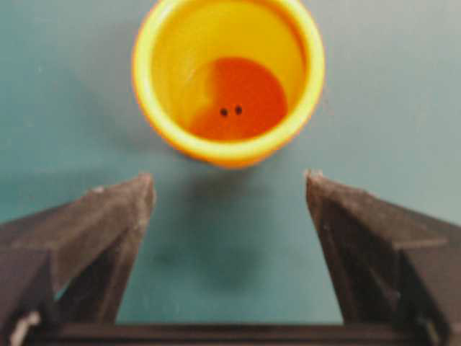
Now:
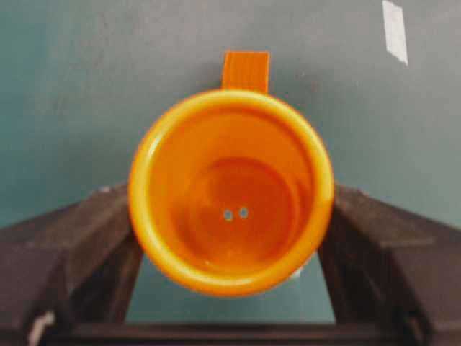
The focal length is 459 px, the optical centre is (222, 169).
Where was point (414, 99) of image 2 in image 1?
out of view
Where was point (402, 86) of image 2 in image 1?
out of view
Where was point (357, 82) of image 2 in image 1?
out of view
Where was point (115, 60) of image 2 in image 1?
out of view
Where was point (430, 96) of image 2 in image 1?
out of view
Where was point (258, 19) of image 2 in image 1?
out of view
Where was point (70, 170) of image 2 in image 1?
out of view
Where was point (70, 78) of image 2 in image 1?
out of view
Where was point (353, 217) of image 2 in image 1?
on the gripper
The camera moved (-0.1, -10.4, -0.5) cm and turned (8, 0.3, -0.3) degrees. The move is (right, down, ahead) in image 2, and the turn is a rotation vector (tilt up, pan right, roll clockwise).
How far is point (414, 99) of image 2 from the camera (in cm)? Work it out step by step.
Match in image 1: out of view, so can't triangulate
Depth by eye ≈ 25.4 cm
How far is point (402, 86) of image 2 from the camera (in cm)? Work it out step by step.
Match in image 1: out of view, so can't triangulate
Depth by eye ≈ 25.7 cm
